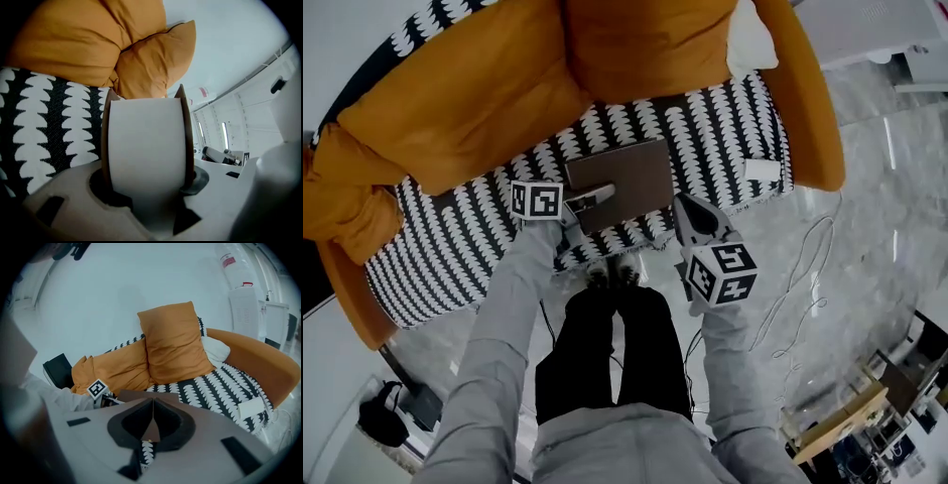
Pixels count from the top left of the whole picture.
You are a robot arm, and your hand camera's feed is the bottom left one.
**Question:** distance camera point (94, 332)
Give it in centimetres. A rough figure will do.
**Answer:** Maybe 54 cm.

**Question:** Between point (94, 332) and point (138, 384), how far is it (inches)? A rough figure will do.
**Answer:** 25 in

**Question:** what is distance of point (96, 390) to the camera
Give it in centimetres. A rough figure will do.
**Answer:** Estimated at 19 cm.

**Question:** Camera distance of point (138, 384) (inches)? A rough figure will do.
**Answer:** The depth is 16 in.

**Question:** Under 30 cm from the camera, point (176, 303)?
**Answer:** nope

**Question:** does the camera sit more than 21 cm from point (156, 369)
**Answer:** yep

